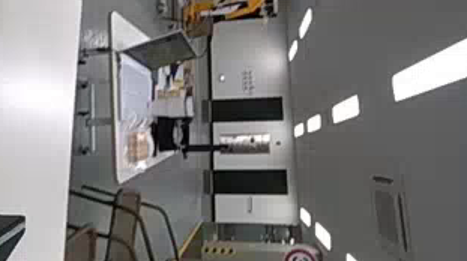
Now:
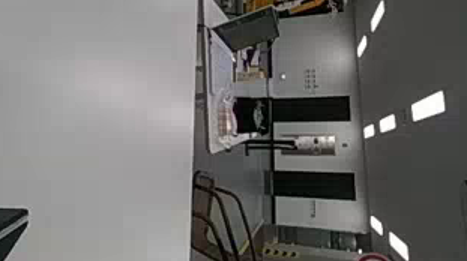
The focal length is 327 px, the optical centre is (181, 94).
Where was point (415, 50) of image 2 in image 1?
[335, 57]
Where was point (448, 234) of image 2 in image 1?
[361, 224]
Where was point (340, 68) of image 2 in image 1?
[273, 70]
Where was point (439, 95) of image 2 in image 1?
[354, 99]
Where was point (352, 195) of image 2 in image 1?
[284, 189]
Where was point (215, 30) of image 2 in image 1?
[126, 53]
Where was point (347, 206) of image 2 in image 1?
[281, 200]
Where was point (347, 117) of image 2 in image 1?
[280, 117]
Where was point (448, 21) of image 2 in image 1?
[361, 32]
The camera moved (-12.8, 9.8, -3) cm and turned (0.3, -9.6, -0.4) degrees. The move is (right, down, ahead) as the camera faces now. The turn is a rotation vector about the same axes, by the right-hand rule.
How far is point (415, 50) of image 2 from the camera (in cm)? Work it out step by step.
Match in image 1: (335, 57)
Lens distortion: small
Without the rotation = (335, 57) rotated by (-0.3, 9.6, 0.4) degrees = (409, 56)
Parallax in x = 409 - 415 = -6 px, too small to triangulate
Estimated depth ~ 468.2 cm
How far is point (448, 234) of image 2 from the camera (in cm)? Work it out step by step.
Match in image 1: (361, 224)
Lens distortion: small
Without the rotation = (361, 224) rotated by (-0.3, 9.6, 0.4) degrees = (440, 243)
Parallax in y = 243 - 234 = 9 px, too small to triangulate
Estimated depth ~ 383.3 cm
